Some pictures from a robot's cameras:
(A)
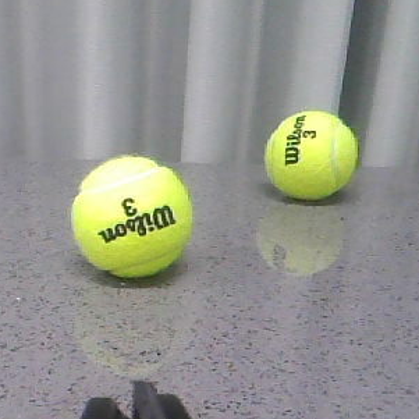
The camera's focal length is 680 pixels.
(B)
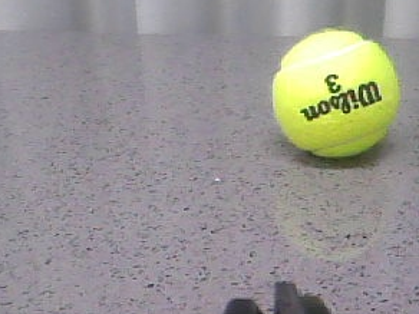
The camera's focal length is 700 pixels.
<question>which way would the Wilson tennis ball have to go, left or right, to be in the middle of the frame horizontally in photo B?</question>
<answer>Left</answer>
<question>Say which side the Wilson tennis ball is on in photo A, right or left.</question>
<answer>Left</answer>
